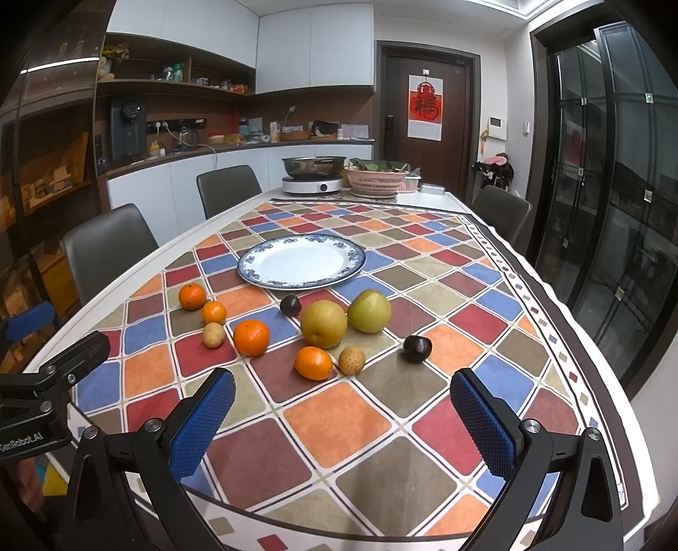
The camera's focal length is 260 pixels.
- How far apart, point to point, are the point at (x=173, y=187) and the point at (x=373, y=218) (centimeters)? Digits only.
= 103.8
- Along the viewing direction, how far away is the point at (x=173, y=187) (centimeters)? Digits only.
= 102.8
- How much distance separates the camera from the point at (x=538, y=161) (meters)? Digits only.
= 1.325
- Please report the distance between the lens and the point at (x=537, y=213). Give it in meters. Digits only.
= 1.507
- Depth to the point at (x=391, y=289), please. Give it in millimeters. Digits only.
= 376
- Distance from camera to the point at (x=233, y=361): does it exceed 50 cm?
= nope
